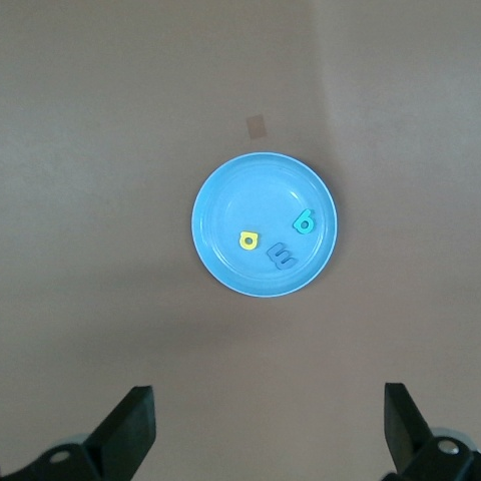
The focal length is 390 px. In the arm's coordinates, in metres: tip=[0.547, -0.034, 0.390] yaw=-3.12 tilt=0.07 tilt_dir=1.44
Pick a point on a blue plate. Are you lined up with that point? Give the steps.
Blue plate: pixel (265, 215)
Spot straight below the gripper: (291, 245)
Error right in the picture: about -0.035 m
Error up in the picture: about 0.043 m
Picture right, in the arm's axes = (cos(yaw), sin(yaw)) = (cos(-3.12), sin(-3.12)) = (-1.000, -0.022)
Picture up, in the arm's axes = (-sin(yaw), cos(yaw)) = (0.022, -1.000)
Move = error right * picture right + error up * picture up = -0.035 * (-1.000, -0.022) + 0.043 * (0.022, -1.000) = (0.036, -0.042) m
Goal = tip + move = (0.547, -0.034) + (0.036, -0.042) = (0.583, -0.076) m
Distance to move = sqrt(0.036^2 + (-0.042)^2) = 0.055 m
Lined up (within 0.02 m)? 0.055 >= 0.02, so no
